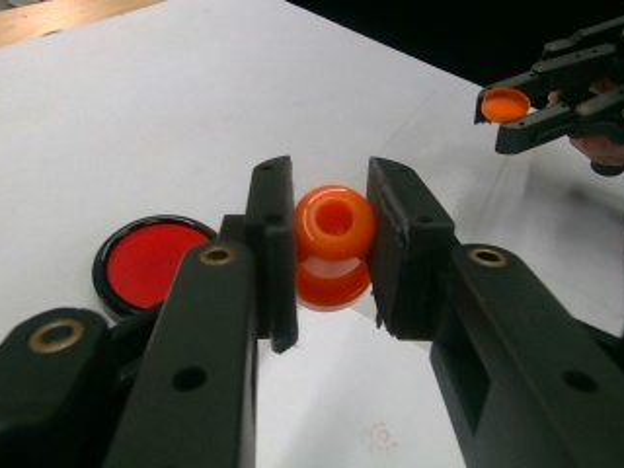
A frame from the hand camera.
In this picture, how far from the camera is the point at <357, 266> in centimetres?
about 10.5 centimeters
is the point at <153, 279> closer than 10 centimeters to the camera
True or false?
false
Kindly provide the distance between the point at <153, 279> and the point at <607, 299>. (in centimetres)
about 28.7 centimeters
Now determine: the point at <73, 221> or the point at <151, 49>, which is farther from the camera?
the point at <151, 49>
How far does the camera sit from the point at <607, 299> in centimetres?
about 28.5 centimeters
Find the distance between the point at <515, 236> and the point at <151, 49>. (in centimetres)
about 34.5 centimeters
